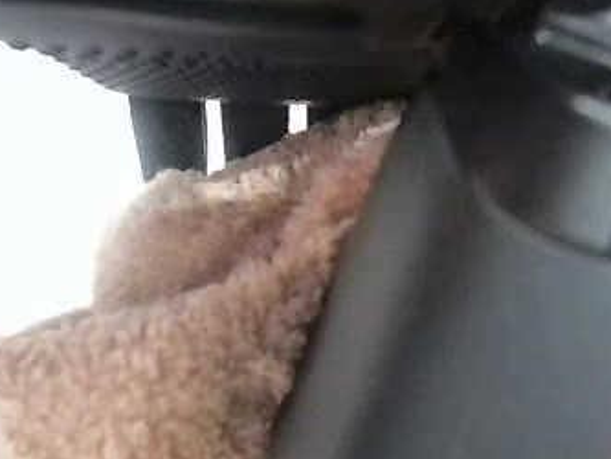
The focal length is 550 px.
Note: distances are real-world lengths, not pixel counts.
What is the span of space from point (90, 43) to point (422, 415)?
5.2 cm

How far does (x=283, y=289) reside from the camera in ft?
0.204

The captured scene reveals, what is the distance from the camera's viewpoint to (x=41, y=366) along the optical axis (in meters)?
0.070

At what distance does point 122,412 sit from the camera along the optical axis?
0.217 ft

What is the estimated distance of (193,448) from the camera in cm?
6.6

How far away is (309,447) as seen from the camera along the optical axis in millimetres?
58

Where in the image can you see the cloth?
(175, 377)

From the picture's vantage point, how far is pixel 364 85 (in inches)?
2.74

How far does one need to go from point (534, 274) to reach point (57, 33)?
0.175 ft

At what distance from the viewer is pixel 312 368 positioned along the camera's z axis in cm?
6.0

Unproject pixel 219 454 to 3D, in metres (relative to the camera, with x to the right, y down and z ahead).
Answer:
(-0.010, 0.027, 0.066)

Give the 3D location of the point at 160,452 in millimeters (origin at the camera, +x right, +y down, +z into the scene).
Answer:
(-18, 27, 66)

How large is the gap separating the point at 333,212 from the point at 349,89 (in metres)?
0.018

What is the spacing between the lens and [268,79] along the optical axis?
0.070m

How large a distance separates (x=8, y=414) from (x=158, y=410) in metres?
0.021
